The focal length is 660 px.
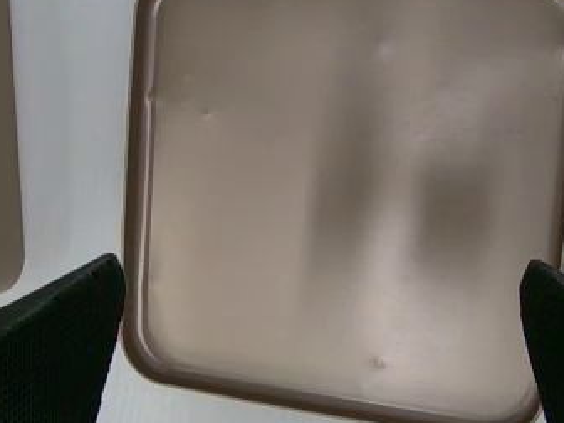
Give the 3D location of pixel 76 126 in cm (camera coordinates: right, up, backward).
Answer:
(-9.5, 4.0, -31.3)

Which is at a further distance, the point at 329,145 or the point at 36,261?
the point at 36,261

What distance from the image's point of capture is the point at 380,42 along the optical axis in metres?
0.26

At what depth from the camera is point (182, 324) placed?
30.6 cm

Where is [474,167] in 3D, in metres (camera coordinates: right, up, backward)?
(0.077, 0.018, -0.259)

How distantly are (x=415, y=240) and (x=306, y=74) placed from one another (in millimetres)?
83

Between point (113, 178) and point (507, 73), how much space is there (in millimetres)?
181

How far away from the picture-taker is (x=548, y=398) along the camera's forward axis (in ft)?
0.42

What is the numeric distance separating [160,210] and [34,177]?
6.8 cm

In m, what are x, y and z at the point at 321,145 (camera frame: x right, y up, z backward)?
(0.017, 0.028, -0.277)

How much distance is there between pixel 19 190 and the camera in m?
0.32

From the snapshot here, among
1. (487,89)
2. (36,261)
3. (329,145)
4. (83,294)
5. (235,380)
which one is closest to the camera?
(83,294)

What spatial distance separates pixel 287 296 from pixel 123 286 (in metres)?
0.14

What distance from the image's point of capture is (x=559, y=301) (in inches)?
4.82

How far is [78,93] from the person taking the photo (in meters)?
0.31

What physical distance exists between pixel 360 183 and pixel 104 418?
0.559ft

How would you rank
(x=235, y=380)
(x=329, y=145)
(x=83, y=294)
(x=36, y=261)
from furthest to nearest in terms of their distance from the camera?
(x=36, y=261)
(x=235, y=380)
(x=329, y=145)
(x=83, y=294)

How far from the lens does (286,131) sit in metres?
0.28

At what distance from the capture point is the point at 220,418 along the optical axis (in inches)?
12.09

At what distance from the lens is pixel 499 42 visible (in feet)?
0.82

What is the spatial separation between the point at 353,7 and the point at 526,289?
0.526 feet

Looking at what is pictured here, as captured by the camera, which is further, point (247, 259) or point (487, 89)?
point (247, 259)

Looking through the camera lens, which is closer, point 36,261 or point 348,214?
point 348,214
